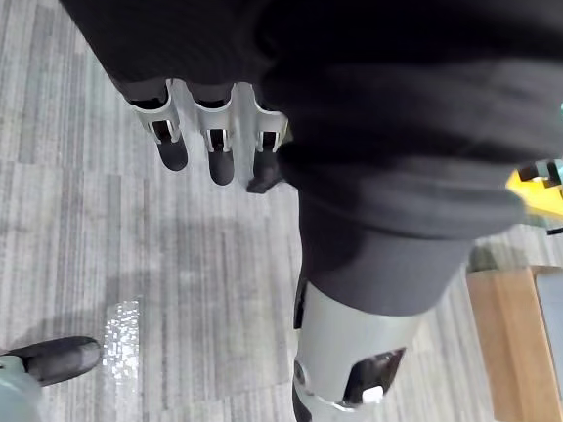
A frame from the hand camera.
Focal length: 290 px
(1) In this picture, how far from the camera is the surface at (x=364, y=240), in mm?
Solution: It's about 64 millimeters away.
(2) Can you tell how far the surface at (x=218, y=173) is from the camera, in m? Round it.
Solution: Looks like 0.20 meters.
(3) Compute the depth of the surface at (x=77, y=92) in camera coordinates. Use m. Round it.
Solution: Somewhere near 0.63 meters.
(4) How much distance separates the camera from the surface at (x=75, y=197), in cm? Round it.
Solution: It's about 57 centimeters away.
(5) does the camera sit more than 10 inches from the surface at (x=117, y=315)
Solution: Yep
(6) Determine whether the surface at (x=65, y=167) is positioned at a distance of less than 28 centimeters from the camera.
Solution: Nope
